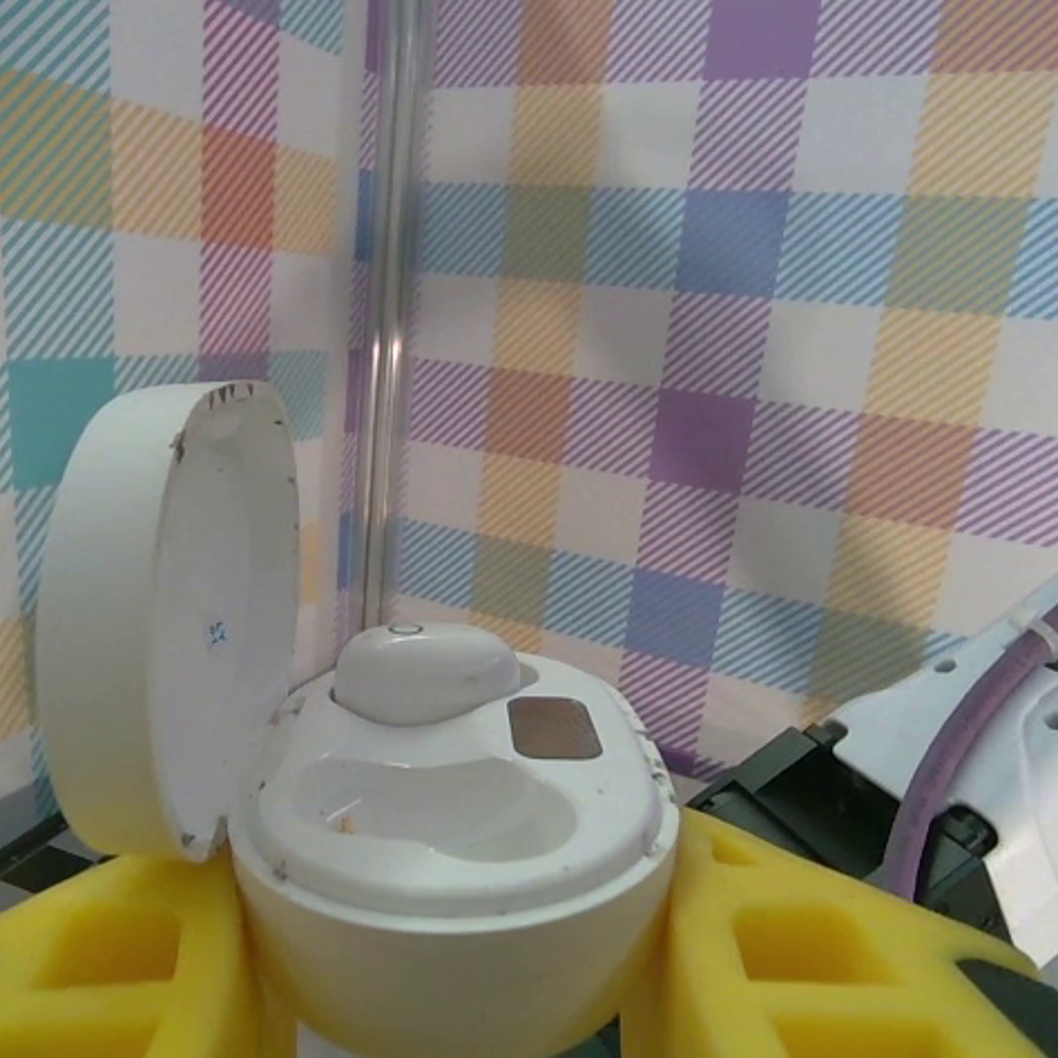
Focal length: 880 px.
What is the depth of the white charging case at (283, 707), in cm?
6.7
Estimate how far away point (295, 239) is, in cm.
79.9
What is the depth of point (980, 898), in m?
0.197
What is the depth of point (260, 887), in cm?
6.5
